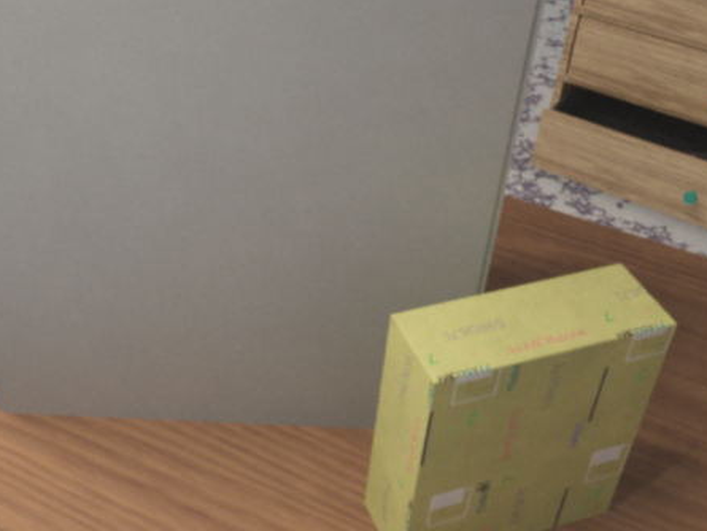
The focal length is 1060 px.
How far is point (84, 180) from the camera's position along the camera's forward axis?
661 millimetres

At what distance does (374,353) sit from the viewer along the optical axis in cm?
77.2

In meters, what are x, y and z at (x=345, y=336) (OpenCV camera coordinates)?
(-0.006, 0.050, 0.760)

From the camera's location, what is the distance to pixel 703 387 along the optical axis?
0.892 meters

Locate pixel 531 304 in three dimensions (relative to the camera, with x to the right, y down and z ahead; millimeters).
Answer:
(108, 24, 668)

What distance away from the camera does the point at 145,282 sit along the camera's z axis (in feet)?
2.359

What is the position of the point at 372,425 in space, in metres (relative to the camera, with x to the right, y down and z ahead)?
(0.014, 0.122, 0.823)

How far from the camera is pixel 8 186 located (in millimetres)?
661

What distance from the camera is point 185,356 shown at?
0.768 meters

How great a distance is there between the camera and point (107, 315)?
2.422ft

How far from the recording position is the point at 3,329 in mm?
744

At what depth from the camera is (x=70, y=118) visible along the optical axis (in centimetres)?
63.0
